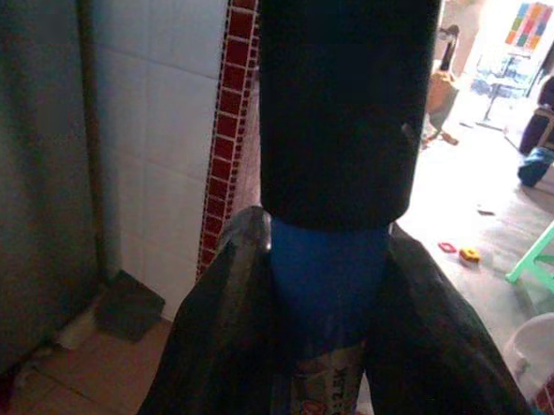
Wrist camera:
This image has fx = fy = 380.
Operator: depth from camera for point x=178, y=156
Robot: ~889 millimeters
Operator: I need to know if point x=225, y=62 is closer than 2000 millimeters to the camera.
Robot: yes
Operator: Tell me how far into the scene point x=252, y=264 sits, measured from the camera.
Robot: ~66 millimeters
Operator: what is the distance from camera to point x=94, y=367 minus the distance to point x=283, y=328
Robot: ~885 millimeters
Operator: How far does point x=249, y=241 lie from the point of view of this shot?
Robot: ~72 millimeters
